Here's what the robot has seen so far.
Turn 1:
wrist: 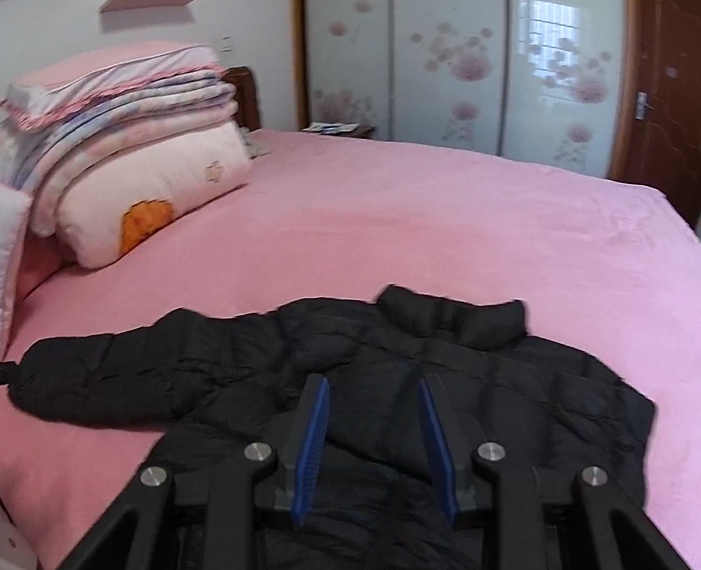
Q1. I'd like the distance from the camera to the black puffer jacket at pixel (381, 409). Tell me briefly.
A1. Somewhere near 338 mm.

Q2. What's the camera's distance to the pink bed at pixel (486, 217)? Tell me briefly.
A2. Somewhere near 787 mm.

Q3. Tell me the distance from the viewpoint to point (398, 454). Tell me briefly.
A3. It's 290 mm away.

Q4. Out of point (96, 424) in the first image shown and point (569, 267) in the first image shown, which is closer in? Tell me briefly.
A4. Point (96, 424) in the first image shown, by the look of it.

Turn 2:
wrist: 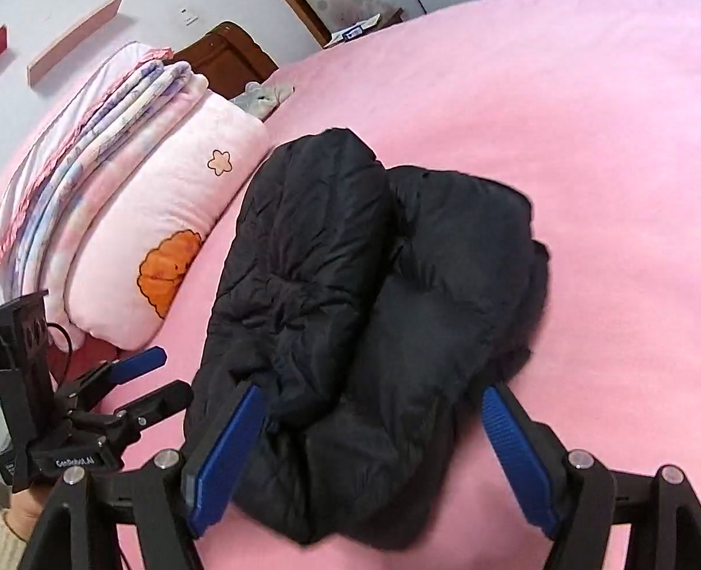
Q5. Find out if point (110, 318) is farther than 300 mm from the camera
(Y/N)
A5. Y

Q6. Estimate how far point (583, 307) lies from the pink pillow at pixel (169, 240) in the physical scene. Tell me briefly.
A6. Close to 742 mm.

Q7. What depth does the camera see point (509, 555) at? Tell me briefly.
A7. Its depth is about 176 mm.

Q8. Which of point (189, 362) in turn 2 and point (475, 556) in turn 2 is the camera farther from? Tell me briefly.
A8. That's point (189, 362) in turn 2.

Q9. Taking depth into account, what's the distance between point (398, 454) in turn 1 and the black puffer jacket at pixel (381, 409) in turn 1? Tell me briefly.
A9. Roughly 57 mm in a straight line.

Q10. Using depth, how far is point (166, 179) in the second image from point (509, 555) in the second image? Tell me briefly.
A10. Around 833 mm.

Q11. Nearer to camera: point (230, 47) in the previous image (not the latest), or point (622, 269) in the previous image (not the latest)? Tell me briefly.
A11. Point (622, 269) in the previous image (not the latest) is the nearer one.

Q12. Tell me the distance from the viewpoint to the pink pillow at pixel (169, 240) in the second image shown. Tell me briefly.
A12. I'd estimate 691 mm.

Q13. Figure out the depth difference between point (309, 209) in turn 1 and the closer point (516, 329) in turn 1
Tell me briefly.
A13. Estimated 451 mm.

